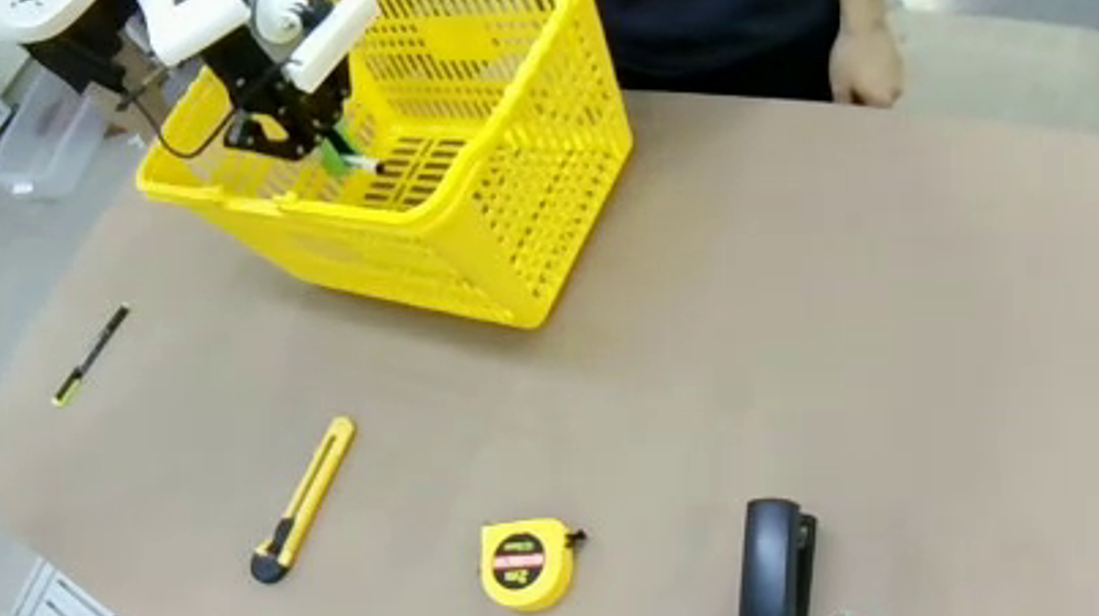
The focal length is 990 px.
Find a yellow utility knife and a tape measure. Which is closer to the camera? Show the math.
Yellow utility knife: pixel (276, 554), depth ~ 73.2 cm
Tape measure: pixel (524, 560), depth ~ 62.5 cm
Compare the depths: 62.5 < 73.2
Answer: tape measure
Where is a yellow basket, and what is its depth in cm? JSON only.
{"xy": [451, 34], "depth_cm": 79.6}
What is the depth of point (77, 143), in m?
2.978
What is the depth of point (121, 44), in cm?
228.0
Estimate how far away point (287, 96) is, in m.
0.649
